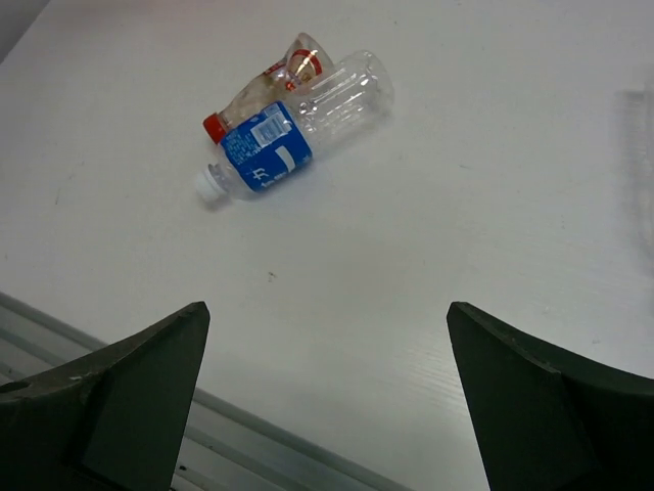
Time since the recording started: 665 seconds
which is nearer, the blue-labelled bottle at (296, 131) or the point at (233, 18)
Answer:
The blue-labelled bottle at (296, 131)
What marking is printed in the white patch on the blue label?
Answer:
It looks like a barcode.
what is distance of the crushed red-capped bottle at (258, 94) to the camera
Answer in mm.
Answer:
427 millimeters
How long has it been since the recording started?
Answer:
It has been 665 seconds since the recording started.
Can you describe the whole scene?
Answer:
Two clear plastic bottles lie side by side on a white surface, one with a white cap and one with a red cap. Two dark gripper fingers reach in from the bottom of the view, and part of something clear shows at the right edge. A grey ridged strip runs along the lower left.
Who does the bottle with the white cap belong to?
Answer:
I can't tell from the photo who owns it.
